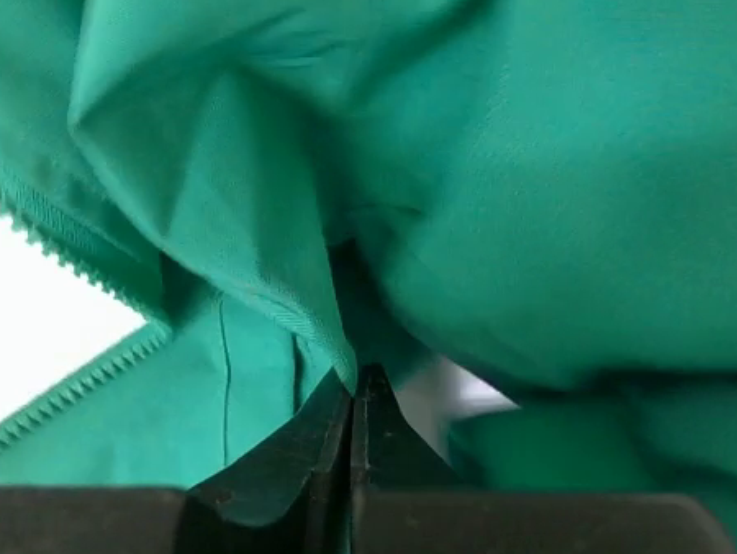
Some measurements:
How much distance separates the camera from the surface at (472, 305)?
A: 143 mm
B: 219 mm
A
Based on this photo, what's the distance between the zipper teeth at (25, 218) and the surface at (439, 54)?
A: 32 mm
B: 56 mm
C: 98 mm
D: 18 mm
C
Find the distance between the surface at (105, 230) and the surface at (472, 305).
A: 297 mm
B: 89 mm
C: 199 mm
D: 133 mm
B
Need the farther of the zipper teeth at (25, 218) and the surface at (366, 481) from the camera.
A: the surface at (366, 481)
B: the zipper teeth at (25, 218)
B
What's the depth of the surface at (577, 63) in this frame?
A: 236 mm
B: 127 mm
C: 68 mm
B
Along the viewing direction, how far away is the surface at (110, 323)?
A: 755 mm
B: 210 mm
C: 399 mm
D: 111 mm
B
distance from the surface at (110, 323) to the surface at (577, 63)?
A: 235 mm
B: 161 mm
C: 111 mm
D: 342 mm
B
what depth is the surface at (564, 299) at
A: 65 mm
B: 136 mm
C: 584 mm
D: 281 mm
B
